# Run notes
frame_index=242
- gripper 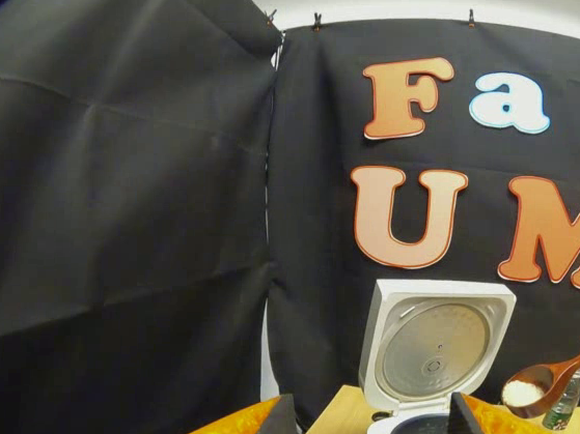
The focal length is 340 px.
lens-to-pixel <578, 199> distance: 60.3 centimetres.
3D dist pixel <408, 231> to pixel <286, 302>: 46.8 centimetres.
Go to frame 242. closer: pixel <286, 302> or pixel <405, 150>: Pixel <405, 150>.
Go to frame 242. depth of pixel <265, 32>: 103.6 centimetres.
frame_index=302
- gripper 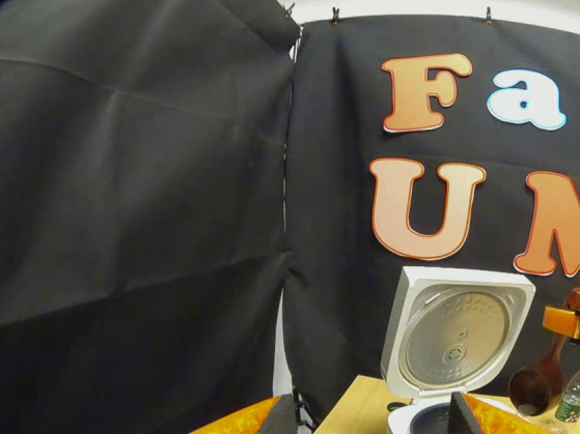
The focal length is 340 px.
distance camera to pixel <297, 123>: 108.5 centimetres.
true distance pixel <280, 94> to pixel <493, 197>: 76.6 centimetres.
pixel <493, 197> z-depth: 73.5 centimetres.
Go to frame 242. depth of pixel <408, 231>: 84.3 centimetres.
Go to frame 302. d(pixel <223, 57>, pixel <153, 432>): 102.3 centimetres.
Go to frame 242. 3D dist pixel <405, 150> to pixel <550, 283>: 56.5 centimetres.
